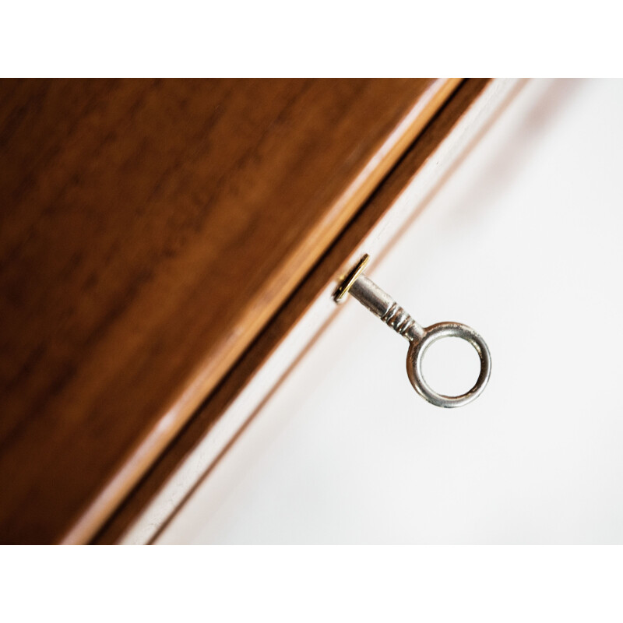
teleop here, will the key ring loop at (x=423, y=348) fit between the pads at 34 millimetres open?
yep
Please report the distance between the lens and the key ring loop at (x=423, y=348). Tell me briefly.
It's 203 millimetres away.
